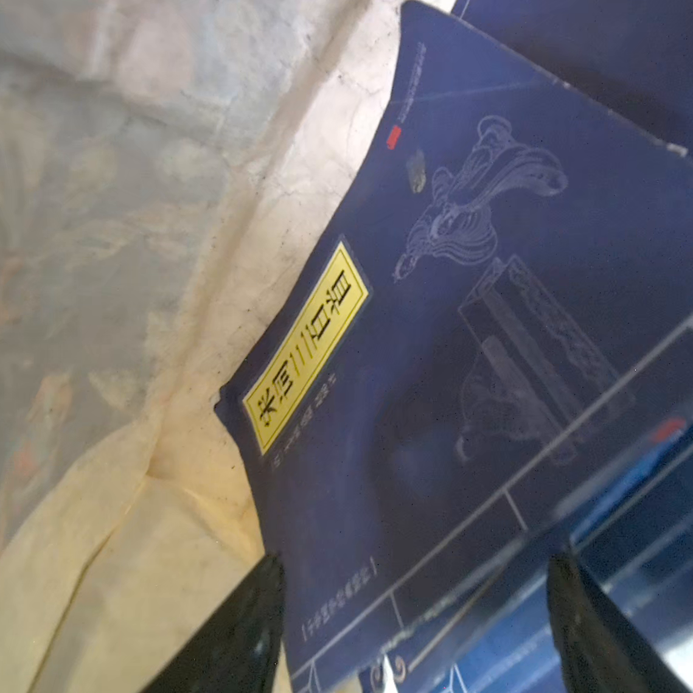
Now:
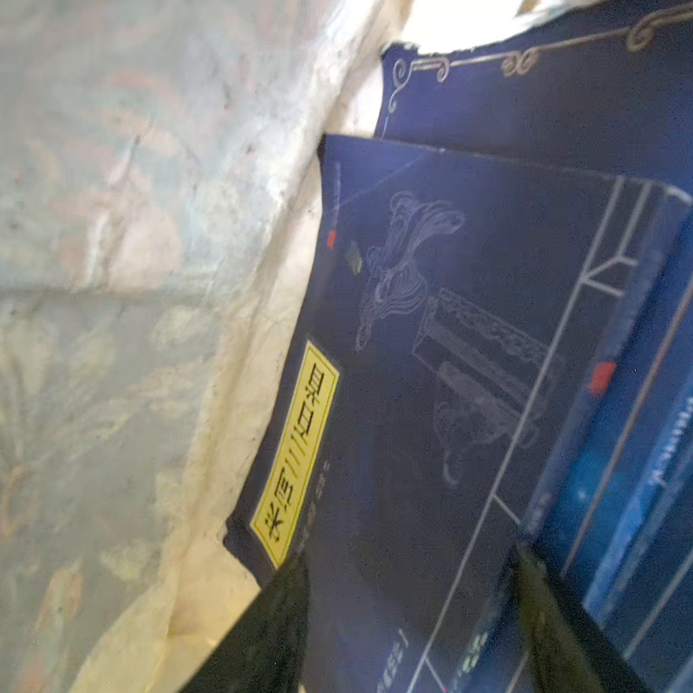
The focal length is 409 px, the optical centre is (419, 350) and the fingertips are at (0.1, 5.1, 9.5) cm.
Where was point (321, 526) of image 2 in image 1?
[314, 431]
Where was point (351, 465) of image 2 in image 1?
[359, 390]
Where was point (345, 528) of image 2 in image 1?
[338, 445]
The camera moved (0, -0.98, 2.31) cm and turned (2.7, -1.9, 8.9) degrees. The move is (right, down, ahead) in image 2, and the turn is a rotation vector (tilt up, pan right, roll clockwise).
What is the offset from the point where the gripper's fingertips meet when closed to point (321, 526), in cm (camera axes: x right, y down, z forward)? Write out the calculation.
Same point in image 1: (314, 431)
Lens distortion: small, but non-square pixels can throw off triangulation
Depth ≈ 15.2 cm
Right of the camera ≈ -3.6 cm
Down from the camera ≈ 6.1 cm
From the fingertips = (right, down, depth) − fingertips = (-3.6, 6.1, 15.2) − (0.1, 5.1, 9.5) = (-3.7, 1.0, 5.7) cm
Would closing now pinch that exact spot? no
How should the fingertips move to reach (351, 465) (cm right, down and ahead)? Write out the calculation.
Same point in image 1: (359, 390)
Lens distortion: small, but non-square pixels can throw off triangulation
Depth ≈ 14.3 cm
Right of the camera ≈ -2.4 cm
Down from the camera ≈ 3.7 cm
From the fingertips = (right, down, depth) − fingertips = (-2.4, 3.7, 14.3) − (0.1, 5.1, 9.5) = (-2.5, -1.4, 4.8) cm
Would closing now pinch that exact spot? no
